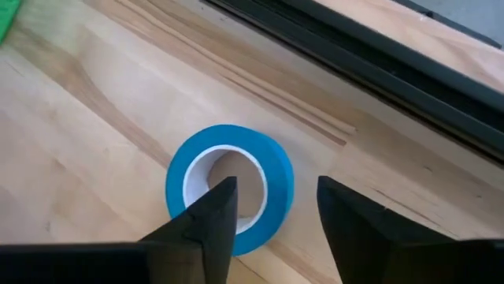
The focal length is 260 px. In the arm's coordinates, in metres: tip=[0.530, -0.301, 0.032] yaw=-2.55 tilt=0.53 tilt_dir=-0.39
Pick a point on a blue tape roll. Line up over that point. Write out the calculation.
Blue tape roll: pixel (277, 181)
Going straight down, the gripper lands at: (284, 184)
Gap right in the image ≈ -0.003 m
Gap up in the image ≈ 0.001 m
Image right, in the arm's axes = (cos(yaw), sin(yaw)) = (cos(-2.55), sin(-2.55)) = (-0.830, -0.558)
Image up, in the arm's axes = (-sin(yaw), cos(yaw)) = (0.558, -0.830)
Move = gap right · image right + gap up · image up = -0.003 · (-0.830, -0.558) + 0.001 · (0.558, -0.830) = (0.003, 0.001) m
New position = tip + move = (0.530, -0.301) + (0.003, 0.001) = (0.533, -0.300) m
Length of the move = √(0.003² + 0.001²) = 0.003 m
Lined up before moving (within 0.02 m)? 0.003 < 0.02, so yes
